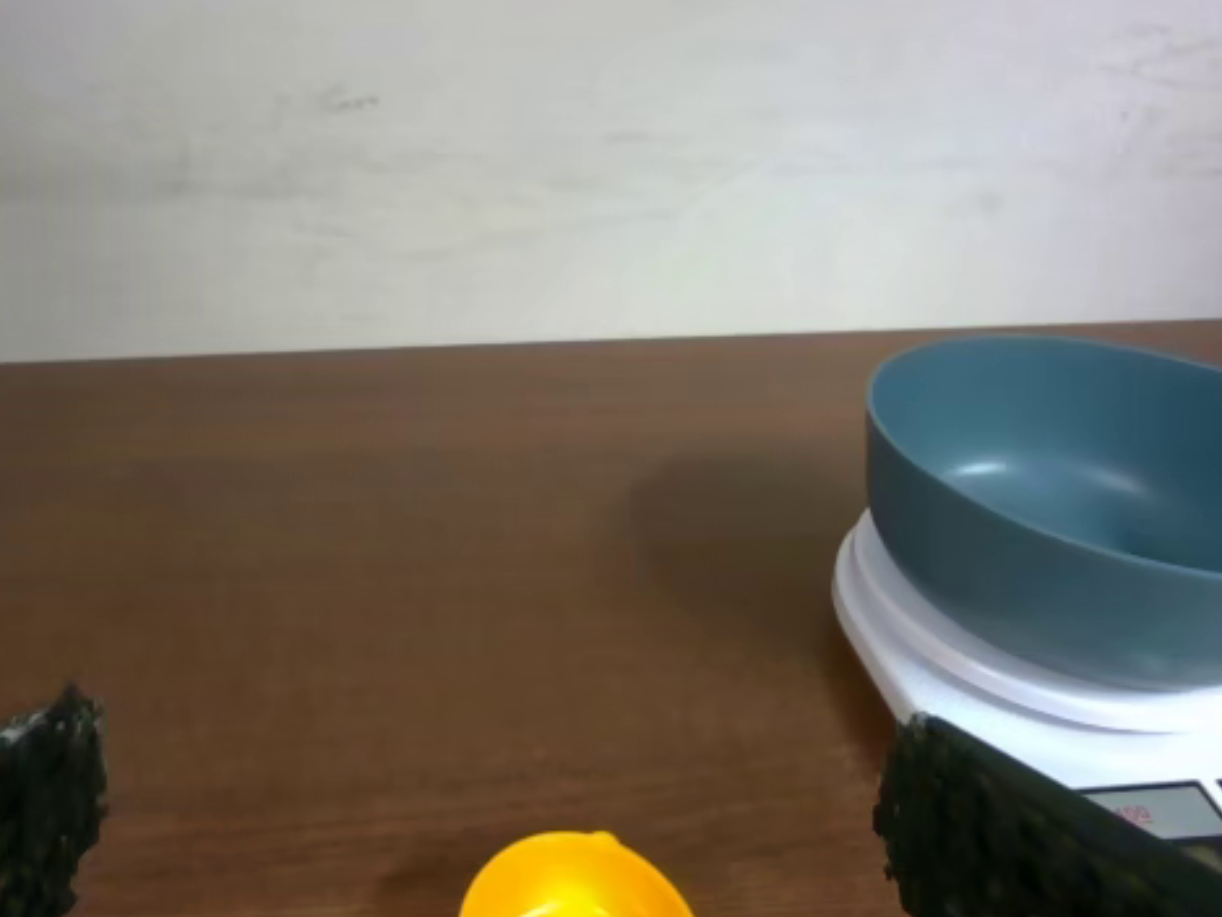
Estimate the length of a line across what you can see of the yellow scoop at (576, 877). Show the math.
Real size ≈ 5.1 cm
Opposite edges: (475, 877), (665, 877)
Size in the image = 665 - 475 = 190 px
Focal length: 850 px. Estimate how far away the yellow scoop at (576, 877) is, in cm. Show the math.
Distance from the camera = focal length · real size / size in the image = 850 · 5.1 / 190 = 22.8 cm
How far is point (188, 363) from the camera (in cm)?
60.3
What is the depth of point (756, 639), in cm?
35.4
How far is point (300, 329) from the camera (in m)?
0.610
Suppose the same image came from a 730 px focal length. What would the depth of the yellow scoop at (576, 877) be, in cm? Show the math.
Distance from the camera = focal length · real size / size in the image = 730 · 5.1 / 190 = 19.6 cm
